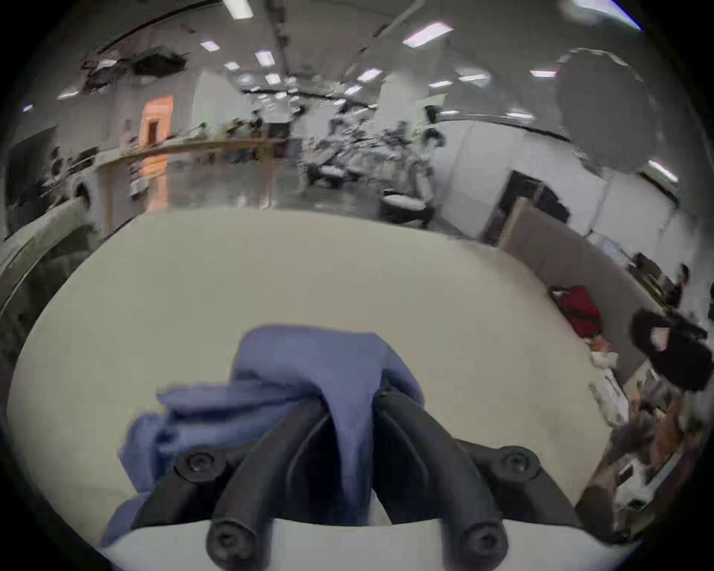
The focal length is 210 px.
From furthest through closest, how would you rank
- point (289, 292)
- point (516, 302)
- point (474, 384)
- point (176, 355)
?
point (516, 302)
point (289, 292)
point (474, 384)
point (176, 355)

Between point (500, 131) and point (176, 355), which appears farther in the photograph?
point (500, 131)

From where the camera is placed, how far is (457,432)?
248 mm

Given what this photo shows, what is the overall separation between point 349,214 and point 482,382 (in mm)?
2587

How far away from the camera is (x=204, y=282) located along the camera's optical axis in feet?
1.27

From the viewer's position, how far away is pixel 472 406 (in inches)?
11.43

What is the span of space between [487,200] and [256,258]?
111.06 inches

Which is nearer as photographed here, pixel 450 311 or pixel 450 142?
pixel 450 311

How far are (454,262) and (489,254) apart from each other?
0.46 metres

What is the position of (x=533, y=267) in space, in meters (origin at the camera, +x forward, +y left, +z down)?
(0.885, -0.958, -0.103)

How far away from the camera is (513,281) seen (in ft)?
2.69

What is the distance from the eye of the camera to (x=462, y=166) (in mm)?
2554

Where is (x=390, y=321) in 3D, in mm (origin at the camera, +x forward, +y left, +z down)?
(432, -68, 72)

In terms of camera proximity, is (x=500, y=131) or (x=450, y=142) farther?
(x=450, y=142)

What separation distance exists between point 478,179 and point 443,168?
76.6 centimetres

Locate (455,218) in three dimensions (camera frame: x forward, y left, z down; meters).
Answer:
(2.805, -1.446, -0.999)

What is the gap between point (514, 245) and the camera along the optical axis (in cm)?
102.3

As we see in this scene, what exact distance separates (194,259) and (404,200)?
2223 mm

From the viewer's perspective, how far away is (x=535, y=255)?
2.876 feet

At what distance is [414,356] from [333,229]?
1.932ft

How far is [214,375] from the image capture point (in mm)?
240

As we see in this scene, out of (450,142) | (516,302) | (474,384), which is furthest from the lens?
(450,142)

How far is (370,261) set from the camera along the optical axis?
2.107 feet
